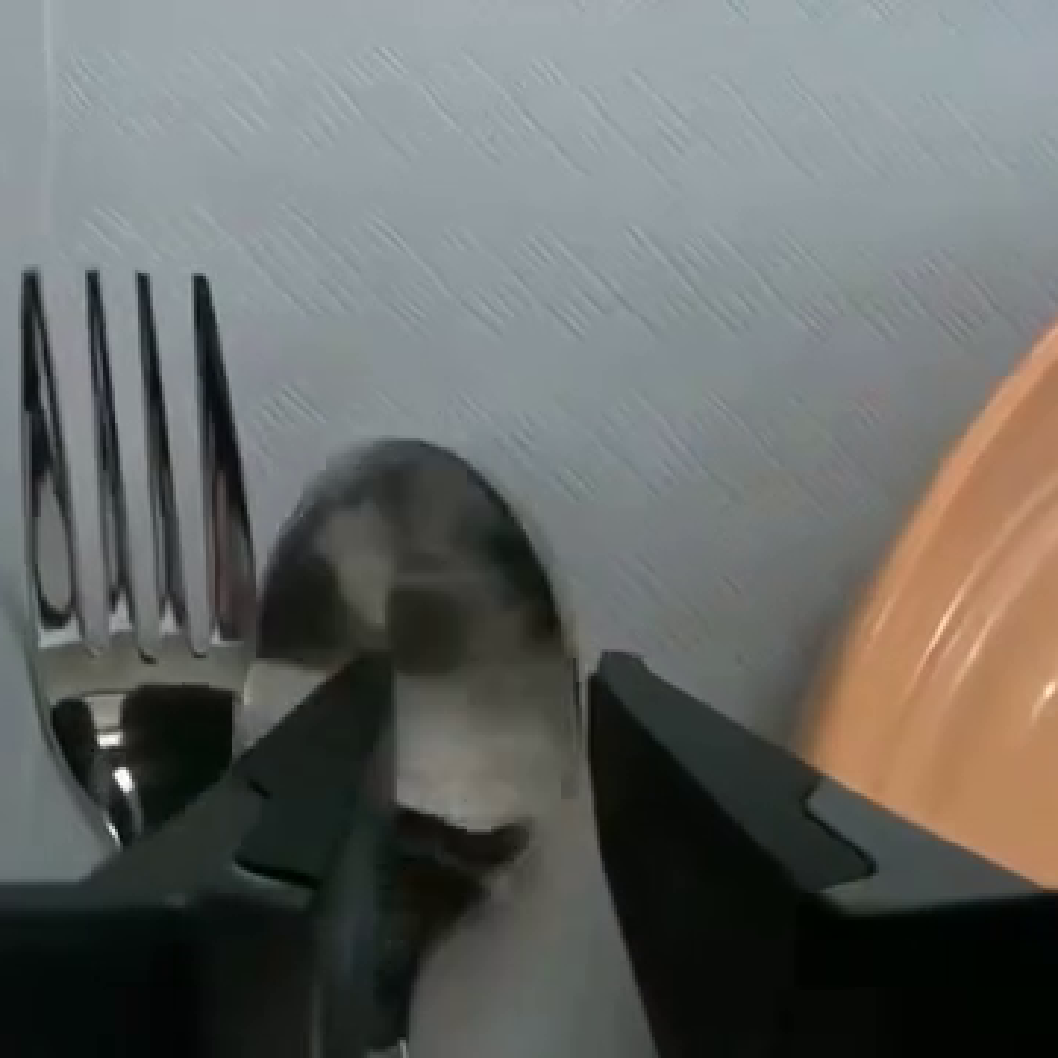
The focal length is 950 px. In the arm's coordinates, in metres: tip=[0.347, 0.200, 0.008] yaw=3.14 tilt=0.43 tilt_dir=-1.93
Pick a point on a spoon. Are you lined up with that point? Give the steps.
Spoon: at (415, 630)
Where the gripper would land: (484, 688)
Error right in the picture ≈ -0.009 m
Error up in the picture ≈ 0.008 m
Picture right, in the arm's axes = (cos(yaw), sin(yaw)) = (cos(3.14), sin(3.14)) = (-1.000, 0.002)
Picture up, in the arm's axes = (-sin(yaw), cos(yaw)) = (-0.002, -1.000)
Move = error right × picture right + error up × picture up = -0.009 × (-1.000, 0.002) + 0.008 × (-0.002, -1.000) = (0.009, -0.008) m
Target = tip + move = (0.347, 0.200) + (0.009, -0.008) = (0.356, 0.192) m
Distance to move = √(0.009² + (-0.008)²) = 0.012 m
Lined up (within 0.02 m)? 0.012 < 0.02, so yes
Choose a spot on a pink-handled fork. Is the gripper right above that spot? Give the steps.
Pink-handled fork: at (163, 724)
Where the gripper would land: (484, 688)
Error right in the picture ≈ -0.042 m
Error up in the picture ≈ -0.004 m
Picture right, in the arm's axes = (cos(yaw), sin(yaw)) = (cos(3.14), sin(3.14)) = (-1.000, 0.002)
Picture up, in the arm's axes = (-sin(yaw), cos(yaw)) = (-0.002, -1.000)
Move = error right × picture right + error up × picture up = -0.042 × (-1.000, 0.002) + (-0.004) × (-0.002, -1.000) = (0.042, 0.004) m
Target = tip + move = (0.347, 0.200) + (0.042, 0.004) = (0.389, 0.204) m
Distance to move = √(0.042² + 0.004²) = 0.042 m
Lined up (within 0.02 m)? 0.042 ≥ 0.02, so no
